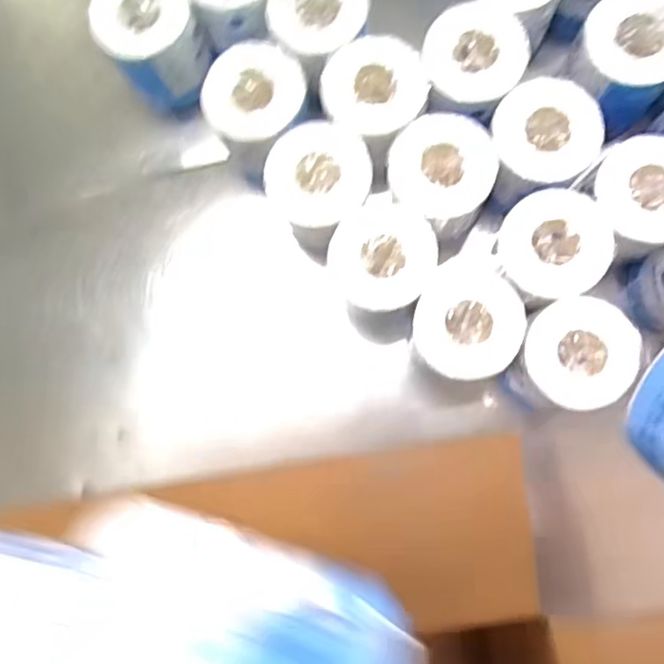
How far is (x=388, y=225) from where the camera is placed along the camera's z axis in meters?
0.567

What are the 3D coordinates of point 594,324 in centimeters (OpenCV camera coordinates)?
(23.3, -0.7, 55.1)

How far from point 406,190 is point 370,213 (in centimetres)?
4.0

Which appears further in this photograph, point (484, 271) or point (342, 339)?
point (342, 339)

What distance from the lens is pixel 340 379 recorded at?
70.8 centimetres

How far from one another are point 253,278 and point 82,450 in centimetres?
26.9

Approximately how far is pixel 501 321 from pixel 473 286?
4.0 centimetres

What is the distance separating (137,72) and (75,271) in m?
0.224

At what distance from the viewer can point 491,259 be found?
0.564 metres

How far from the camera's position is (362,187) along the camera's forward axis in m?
0.581

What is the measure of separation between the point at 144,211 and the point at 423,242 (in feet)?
1.125

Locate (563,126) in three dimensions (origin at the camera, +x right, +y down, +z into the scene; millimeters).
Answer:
(212, -188, 568)

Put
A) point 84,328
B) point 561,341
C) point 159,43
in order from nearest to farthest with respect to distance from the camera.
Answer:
point 561,341, point 159,43, point 84,328

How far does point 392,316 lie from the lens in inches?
27.60

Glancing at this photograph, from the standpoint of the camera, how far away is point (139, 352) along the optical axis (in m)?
0.696

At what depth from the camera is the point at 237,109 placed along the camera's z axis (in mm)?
591

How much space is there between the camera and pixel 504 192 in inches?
24.89

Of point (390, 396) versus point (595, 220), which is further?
point (390, 396)

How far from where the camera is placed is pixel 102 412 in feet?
2.269

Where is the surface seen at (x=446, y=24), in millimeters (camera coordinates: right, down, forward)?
(109, -295, 594)

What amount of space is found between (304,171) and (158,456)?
0.358 metres

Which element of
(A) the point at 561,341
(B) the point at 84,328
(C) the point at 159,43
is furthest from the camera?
(B) the point at 84,328

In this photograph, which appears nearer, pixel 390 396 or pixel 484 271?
pixel 484 271
